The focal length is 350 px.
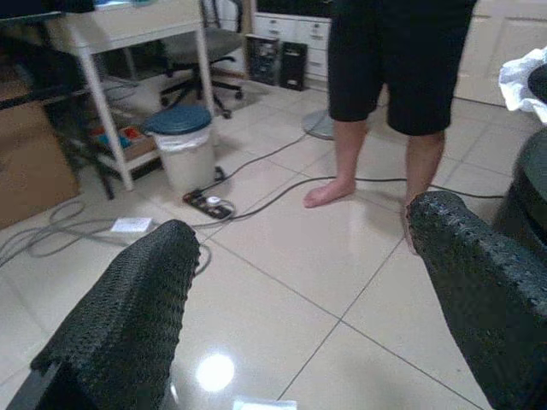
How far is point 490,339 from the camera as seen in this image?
6.9 centimetres

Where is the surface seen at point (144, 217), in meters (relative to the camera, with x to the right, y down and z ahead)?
(-0.529, 0.047, 1.378)

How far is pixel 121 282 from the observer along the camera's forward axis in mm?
68

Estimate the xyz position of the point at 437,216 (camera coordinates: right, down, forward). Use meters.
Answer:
(0.041, 0.003, 0.089)

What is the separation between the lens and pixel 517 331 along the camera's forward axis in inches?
2.41

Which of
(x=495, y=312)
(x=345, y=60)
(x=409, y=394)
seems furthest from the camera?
(x=345, y=60)

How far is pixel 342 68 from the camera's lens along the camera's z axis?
1.070m

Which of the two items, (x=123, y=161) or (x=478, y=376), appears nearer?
(x=478, y=376)

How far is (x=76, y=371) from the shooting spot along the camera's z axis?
0.055 meters

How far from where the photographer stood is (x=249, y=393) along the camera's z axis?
2.815ft

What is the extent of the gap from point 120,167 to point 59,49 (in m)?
0.479

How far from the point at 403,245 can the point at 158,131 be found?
1002mm

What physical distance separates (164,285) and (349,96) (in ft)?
3.716

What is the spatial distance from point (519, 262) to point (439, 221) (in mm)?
24

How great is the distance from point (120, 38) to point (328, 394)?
1356 mm

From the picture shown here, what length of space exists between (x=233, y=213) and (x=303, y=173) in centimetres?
41.7

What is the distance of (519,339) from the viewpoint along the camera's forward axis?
61 millimetres

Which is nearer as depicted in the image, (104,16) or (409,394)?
(409,394)

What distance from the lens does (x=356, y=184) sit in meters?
1.523

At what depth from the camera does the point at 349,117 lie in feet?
3.848

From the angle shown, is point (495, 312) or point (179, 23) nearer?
point (495, 312)

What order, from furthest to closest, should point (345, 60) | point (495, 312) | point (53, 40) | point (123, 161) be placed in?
1. point (123, 161)
2. point (53, 40)
3. point (345, 60)
4. point (495, 312)

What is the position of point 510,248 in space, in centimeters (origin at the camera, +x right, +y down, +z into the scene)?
(4.7, 0.9, 6.9)
